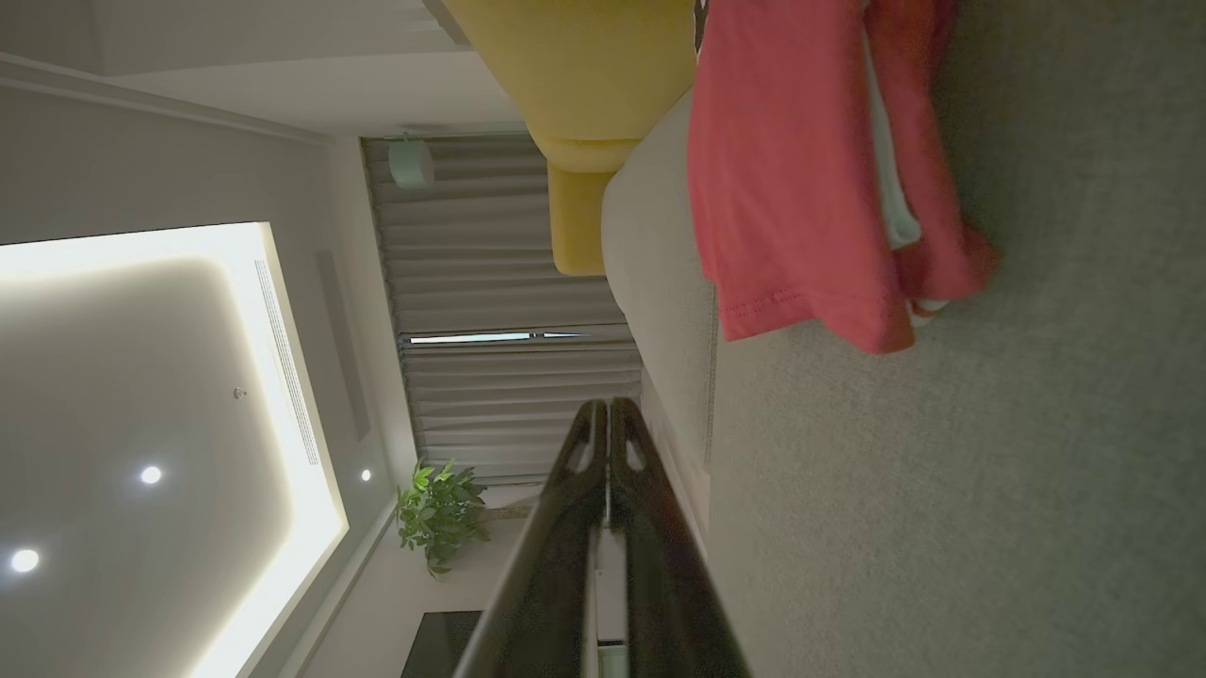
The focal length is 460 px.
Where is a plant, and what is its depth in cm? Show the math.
Pixel: (437, 511)
Edge pixels: (434, 469), (444, 571)
Size in the image = √((444 - 434)² + (571 - 469)²) = 102 px
True size ≈ 75.8 cm
Depth = focal length × true size / size in the image = 460 × 75.8 / 102 = 341.8 cm
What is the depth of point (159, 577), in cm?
210.4
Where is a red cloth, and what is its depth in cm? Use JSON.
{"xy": [802, 265], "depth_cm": 17.1}
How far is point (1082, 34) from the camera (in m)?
0.10
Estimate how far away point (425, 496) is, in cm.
345.1
